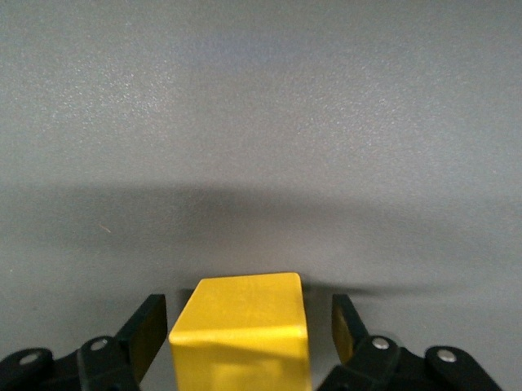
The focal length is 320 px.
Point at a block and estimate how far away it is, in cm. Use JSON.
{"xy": [238, 337], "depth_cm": 10.4}
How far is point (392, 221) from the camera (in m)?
0.15
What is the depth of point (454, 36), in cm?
13.9
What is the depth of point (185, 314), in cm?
11.9
